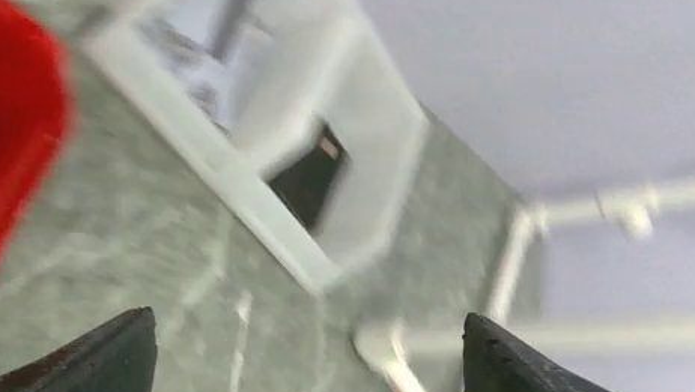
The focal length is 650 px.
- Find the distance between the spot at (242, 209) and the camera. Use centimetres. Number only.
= 43.7
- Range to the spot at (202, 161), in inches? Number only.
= 16.3
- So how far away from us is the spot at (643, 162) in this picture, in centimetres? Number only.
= 80.7
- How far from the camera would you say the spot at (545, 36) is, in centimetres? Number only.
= 59.9
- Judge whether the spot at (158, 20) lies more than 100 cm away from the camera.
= no
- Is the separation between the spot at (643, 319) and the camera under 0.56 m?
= yes
